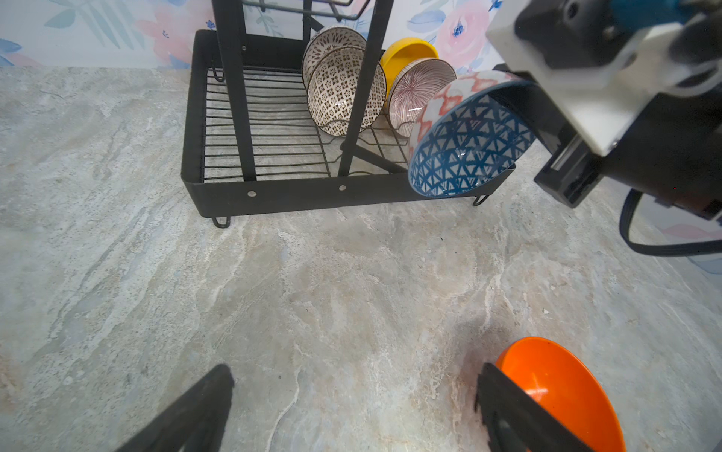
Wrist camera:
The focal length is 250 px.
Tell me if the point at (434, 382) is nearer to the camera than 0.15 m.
Nope.
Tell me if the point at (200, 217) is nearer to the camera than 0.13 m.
Nope.
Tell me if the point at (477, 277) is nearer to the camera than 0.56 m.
Yep.
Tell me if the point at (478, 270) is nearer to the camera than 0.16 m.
Nope.
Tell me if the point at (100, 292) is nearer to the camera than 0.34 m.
Yep.
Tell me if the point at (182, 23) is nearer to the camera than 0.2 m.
Nope.
